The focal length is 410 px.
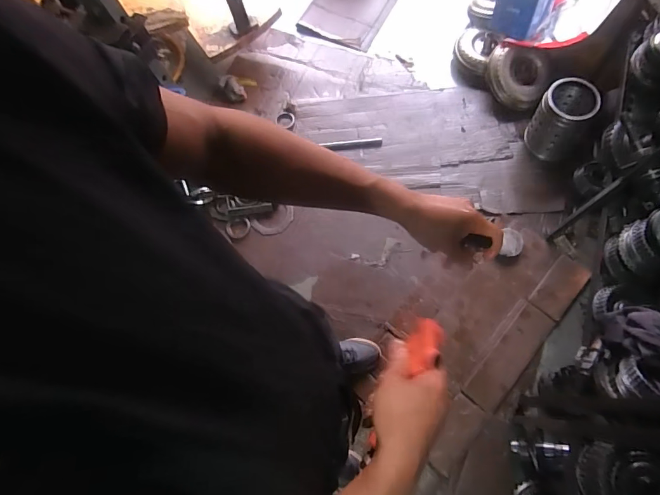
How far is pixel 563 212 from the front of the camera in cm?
140.3

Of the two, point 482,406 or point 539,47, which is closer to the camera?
point 482,406

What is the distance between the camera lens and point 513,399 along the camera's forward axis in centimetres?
123.7

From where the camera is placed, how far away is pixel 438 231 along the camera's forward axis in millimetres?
505

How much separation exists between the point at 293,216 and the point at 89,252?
4.255 feet

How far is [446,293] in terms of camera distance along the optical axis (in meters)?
1.382

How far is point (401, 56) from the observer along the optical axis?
5.704ft

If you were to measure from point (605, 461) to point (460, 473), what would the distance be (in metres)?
0.610

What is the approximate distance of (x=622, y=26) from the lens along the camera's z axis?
4.313ft

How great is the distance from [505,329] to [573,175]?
667 millimetres

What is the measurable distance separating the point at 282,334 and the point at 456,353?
107.5 cm

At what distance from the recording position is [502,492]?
1141 mm

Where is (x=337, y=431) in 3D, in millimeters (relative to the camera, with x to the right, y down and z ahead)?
(9, 192, 435)

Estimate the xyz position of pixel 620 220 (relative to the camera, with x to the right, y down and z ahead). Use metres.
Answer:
(0.782, -0.073, 1.043)

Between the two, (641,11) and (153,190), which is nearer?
(153,190)

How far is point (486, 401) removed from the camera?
1222mm

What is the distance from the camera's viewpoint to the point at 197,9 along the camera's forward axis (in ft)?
5.191

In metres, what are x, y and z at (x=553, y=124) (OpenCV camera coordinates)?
(0.797, -0.437, 1.402)

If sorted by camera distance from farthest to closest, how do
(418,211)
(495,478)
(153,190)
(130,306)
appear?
(495,478)
(418,211)
(153,190)
(130,306)

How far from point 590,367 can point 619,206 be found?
459 millimetres

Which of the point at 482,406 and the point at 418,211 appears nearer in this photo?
the point at 418,211

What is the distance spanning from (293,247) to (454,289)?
58.4cm

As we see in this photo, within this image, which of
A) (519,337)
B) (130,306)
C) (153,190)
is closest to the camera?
(130,306)
